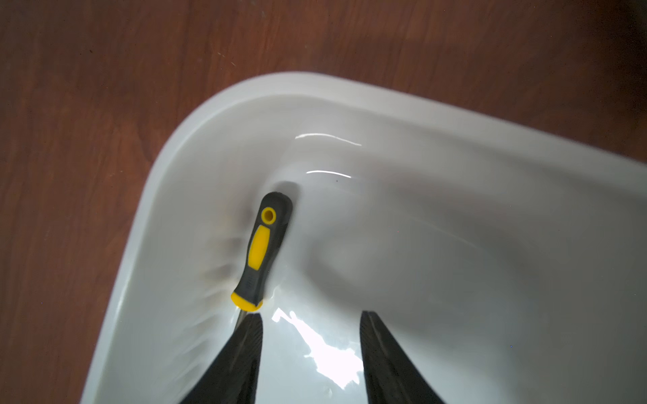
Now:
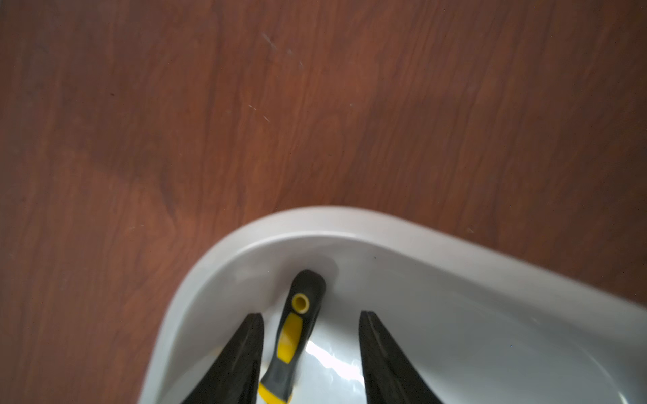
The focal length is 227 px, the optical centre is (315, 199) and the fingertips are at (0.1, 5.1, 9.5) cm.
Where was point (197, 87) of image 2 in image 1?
[171, 39]
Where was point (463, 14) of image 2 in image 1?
out of view
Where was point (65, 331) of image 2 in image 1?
[49, 279]
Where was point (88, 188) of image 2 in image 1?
[69, 141]
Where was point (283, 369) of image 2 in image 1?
[253, 276]
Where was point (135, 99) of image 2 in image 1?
[113, 54]
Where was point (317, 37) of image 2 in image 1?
out of view
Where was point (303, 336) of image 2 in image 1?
[270, 246]
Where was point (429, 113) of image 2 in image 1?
[369, 49]
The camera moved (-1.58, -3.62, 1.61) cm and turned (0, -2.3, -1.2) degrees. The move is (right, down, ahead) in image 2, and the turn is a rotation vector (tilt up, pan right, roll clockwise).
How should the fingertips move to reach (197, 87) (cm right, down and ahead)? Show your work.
In image 1: (171, 39)
Lens distortion: small, but non-square pixels can throw off triangulation
Depth ≈ 13.4 cm
Right of the camera ≈ -6.9 cm
Down from the camera ≈ -6.2 cm
Offset = (right, down, depth) - fingertips = (-6.9, -6.2, 13.4) - (0.1, 5.1, 9.5) = (-7.0, -11.3, 3.9) cm
Between the fingers? no
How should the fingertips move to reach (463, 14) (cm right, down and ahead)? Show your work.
In image 1: out of view, so can't triangulate
Depth ≈ 9.6 cm
Right of the camera ≈ 6.3 cm
Down from the camera ≈ -7.3 cm
Offset = (right, down, depth) - fingertips = (6.3, -7.3, 9.6) - (0.1, 5.1, 9.5) = (6.2, -12.4, 0.1) cm
Between the fingers? no
